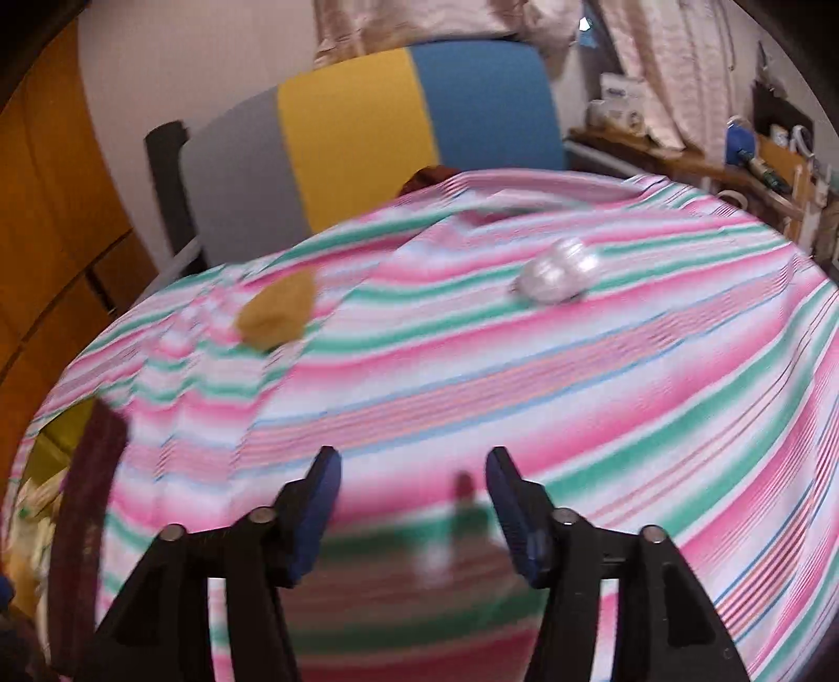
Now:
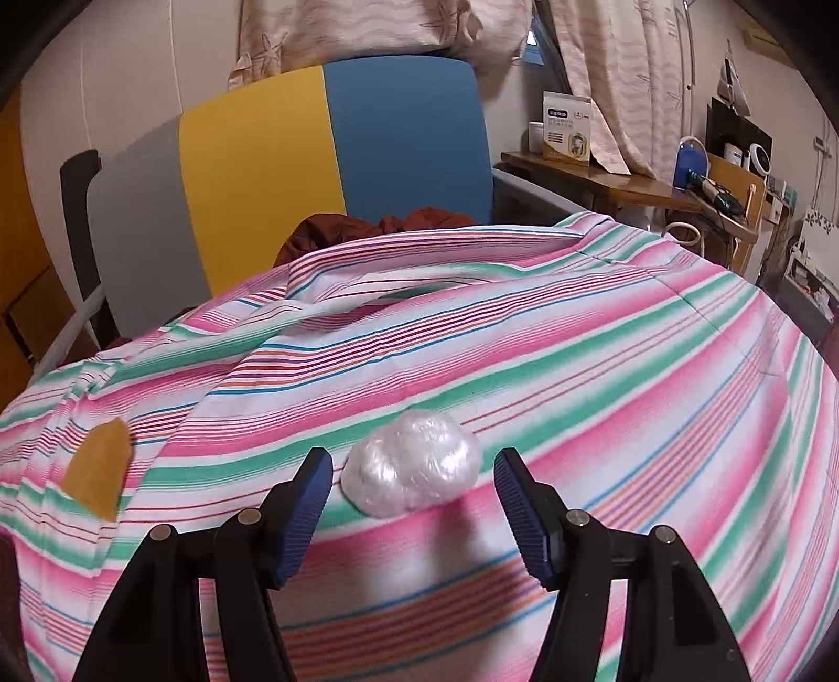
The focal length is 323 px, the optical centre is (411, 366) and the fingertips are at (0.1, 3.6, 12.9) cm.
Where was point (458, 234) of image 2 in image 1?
[553, 176]
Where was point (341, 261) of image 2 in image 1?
[479, 183]
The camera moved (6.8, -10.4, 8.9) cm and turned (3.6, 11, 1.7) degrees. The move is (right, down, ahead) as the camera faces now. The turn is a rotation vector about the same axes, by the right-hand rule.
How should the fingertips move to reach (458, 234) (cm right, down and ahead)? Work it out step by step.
Match in image 1: (553, 176)
Lens distortion: too large to triangulate
Estimated depth ≈ 30.0 cm
Right of the camera ≈ 4.6 cm
Down from the camera ≈ -13.2 cm
Offset = (right, down, depth) - fingertips = (4.6, -13.2, 30.0) - (0.1, 3.6, 12.9) = (4.5, -16.8, 17.1) cm
Between the fingers? no
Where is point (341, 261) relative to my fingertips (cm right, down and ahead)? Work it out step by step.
Match in image 1: (479, 183)
Lens distortion: too large to triangulate
Estimated depth ≈ 25.0 cm
Right of the camera ≈ -5.8 cm
Down from the camera ≈ -8.6 cm
Offset = (right, down, depth) - fingertips = (-5.8, -8.6, 25.0) - (0.1, 3.6, 12.9) = (-5.9, -12.2, 12.1) cm
Between the fingers? no
